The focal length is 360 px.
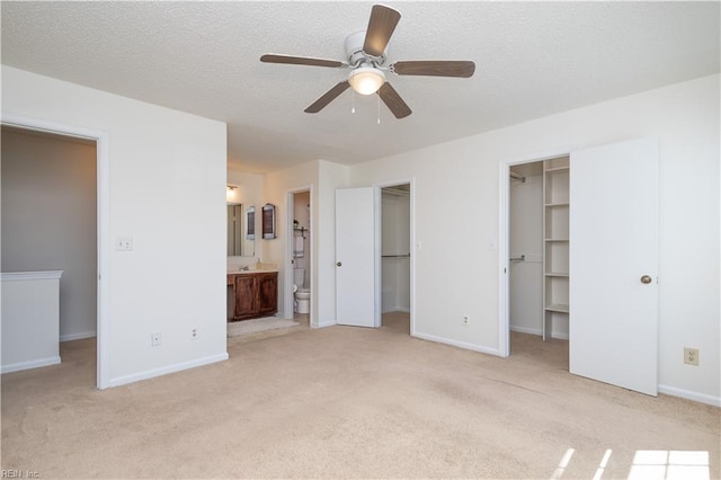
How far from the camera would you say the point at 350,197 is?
17.3 ft

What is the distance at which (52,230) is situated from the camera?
170 inches

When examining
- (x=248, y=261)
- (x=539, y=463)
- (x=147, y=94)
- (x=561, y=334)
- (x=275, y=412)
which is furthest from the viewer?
(x=248, y=261)

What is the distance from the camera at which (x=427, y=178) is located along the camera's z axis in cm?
449

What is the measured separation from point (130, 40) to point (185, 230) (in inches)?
66.7

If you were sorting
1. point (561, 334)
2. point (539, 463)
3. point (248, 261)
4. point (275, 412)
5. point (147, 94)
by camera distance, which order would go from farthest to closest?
1. point (248, 261)
2. point (561, 334)
3. point (147, 94)
4. point (275, 412)
5. point (539, 463)

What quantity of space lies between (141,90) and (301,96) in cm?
127

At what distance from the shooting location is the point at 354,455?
6.55 ft

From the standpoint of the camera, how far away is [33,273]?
3436 millimetres

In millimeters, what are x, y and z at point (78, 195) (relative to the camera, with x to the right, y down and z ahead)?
(-3491, -551, 4488)

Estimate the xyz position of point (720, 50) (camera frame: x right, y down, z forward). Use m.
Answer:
(2.27, -1.20, 2.29)

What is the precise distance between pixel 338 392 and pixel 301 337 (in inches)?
71.2

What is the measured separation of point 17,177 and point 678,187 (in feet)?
21.1

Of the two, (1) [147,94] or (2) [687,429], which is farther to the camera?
(1) [147,94]

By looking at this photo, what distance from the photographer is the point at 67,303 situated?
14.5ft

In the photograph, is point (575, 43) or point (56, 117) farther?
point (56, 117)

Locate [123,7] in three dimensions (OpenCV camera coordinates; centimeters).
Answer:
(-123, -121, 188)

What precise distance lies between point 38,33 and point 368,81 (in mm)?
1953

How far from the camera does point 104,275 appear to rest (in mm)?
2965

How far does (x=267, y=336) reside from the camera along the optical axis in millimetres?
4582

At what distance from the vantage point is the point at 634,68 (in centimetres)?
251

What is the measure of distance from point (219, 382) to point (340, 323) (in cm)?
240

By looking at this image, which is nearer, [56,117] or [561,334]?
[56,117]
